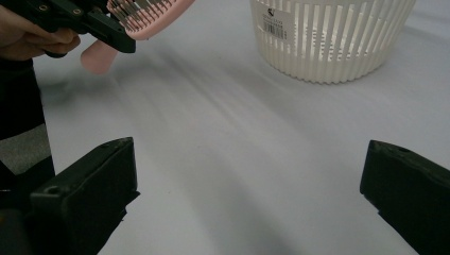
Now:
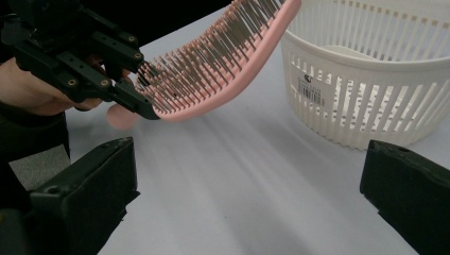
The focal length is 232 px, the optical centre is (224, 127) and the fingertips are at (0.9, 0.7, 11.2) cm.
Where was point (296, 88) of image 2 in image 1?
[262, 27]
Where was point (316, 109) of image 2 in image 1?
[280, 45]
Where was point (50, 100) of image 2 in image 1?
[20, 39]
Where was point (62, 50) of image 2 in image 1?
out of view
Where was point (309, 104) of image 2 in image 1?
[274, 41]
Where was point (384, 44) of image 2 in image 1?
out of view
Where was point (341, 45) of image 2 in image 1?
out of view
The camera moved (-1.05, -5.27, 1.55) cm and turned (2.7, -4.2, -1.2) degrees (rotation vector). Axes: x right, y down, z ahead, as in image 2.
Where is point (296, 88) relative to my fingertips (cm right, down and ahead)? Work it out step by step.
In image 1: (262, 27)
Lens distortion: small
Without the rotation = (262, 27) rotated by (-2.7, 4.2, 1.2) degrees = (281, 39)
Parallax in y = 39 - 88 = -49 px
Pixels from centre = 39 - 127 = -88 px
Depth = (focal length * move down - pixels from centre * move ahead) / parallax = (232 * (-5.27) - (-88) * 1.55) / (-49) = (-1222.64 - (-136.4)) / (-49) = -1086.24 / (-49) = 22.2 cm
Right of the camera = (x - centre x) * depth / focal length = (296 - 224) * 22.2 / 232 = 6.9 cm
Down from the camera = (y - centre y) * depth / focal length = (88 - 127) * 22.2 / 232 = -3.7 cm
From the fingertips = (right, down, depth) - fingertips = (6.9, -3.7, 22.2) - (0.9, 0.7, 11.2) = (6.0, -4.4, 11.0) cm
Is that point where the fingertips would close? no
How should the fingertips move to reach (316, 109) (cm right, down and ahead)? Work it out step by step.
In image 1: (280, 45)
Lens distortion: small
Without the rotation = (280, 45) rotated by (-2.7, 4.2, 1.2) degrees = (299, 57)
Parallax in y = 57 - 109 = -52 px
Pixels from centre = 57 - 127 = -70 px
Depth = (focal length * move down - pixels from centre * move ahead) / parallax = (232 * (-5.27) - (-70) * 1.55) / (-52) = (-1222.64 - (-108.5)) / (-52) = -1114.14 / (-52) = 21.4 cm
Right of the camera = (x - centre x) * depth / focal length = (316 - 224) * 21.4 / 232 = 8.5 cm
Down from the camera = (y - centre y) * depth / focal length = (109 - 127) * 21.4 / 232 = -1.7 cm
From the fingertips = (right, down, depth) - fingertips = (8.5, -1.7, 21.4) - (0.9, 0.7, 11.2) = (7.6, -2.4, 10.2) cm
Is that point where the fingertips would close? no
